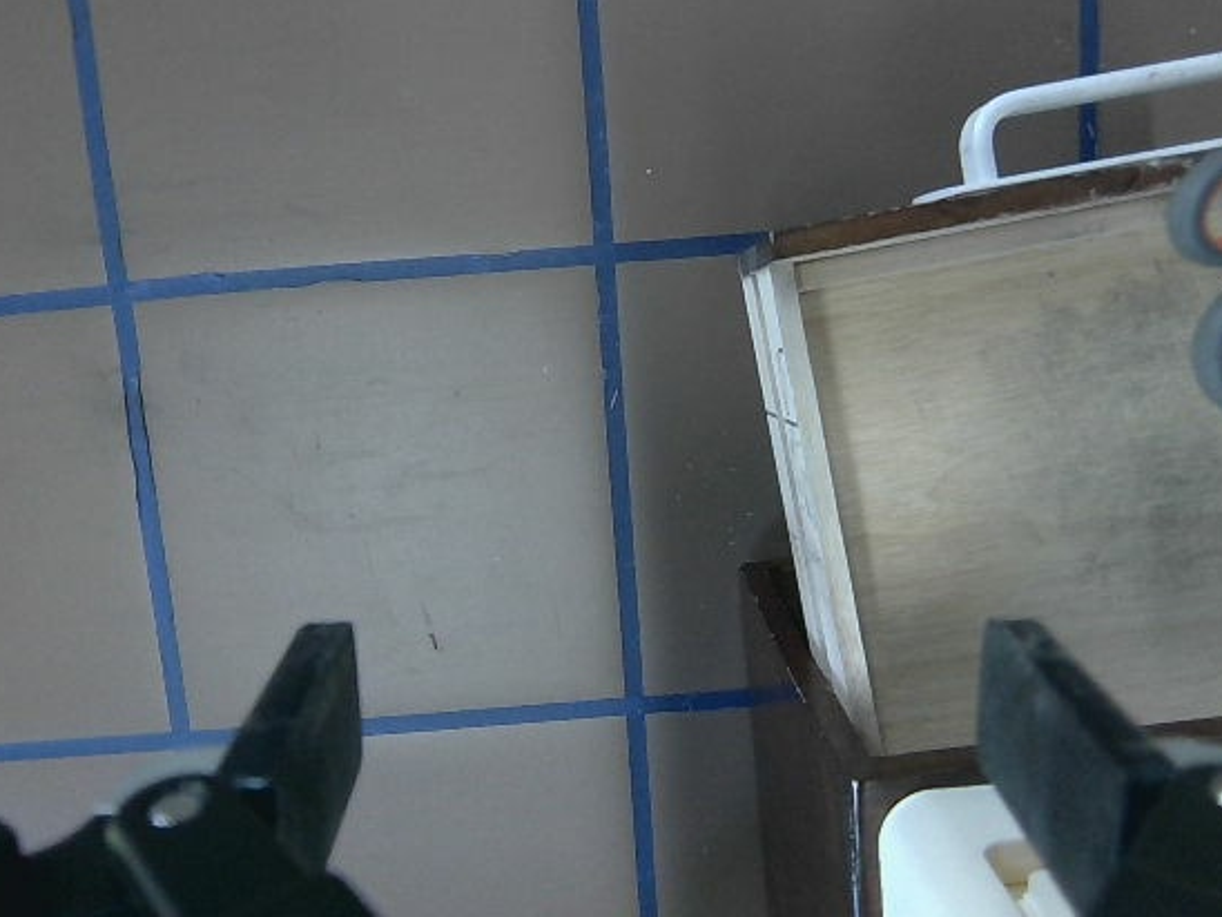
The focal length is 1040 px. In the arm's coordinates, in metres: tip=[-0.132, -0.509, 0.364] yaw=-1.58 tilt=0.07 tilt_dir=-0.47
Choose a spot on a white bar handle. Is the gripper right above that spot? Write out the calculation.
White bar handle: pixel (1142, 81)
Where the gripper would land: (610, 354)
Error right in the image ≈ 0.186 m
Error up in the image ≈ 0.111 m
Image right, in the arm's axes = (cos(yaw), sin(yaw)) = (cos(-1.58), sin(-1.58)) = (-0.009, -1.000)
Image up, in the arm's axes = (-sin(yaw), cos(yaw)) = (1.000, -0.009)
Move = error right · image right + error up · image up = 0.186 · (-0.009, -1.000) + 0.111 · (1.000, -0.009) = (0.109, -0.187) m
Goal = tip + move = (-0.132, -0.509) + (0.109, -0.187) = (-0.023, -0.696) m
Distance to move = √(0.109² + (-0.187)²) = 0.216 m
Lined up (within 0.02 m)? 0.216 ≥ 0.02, so no
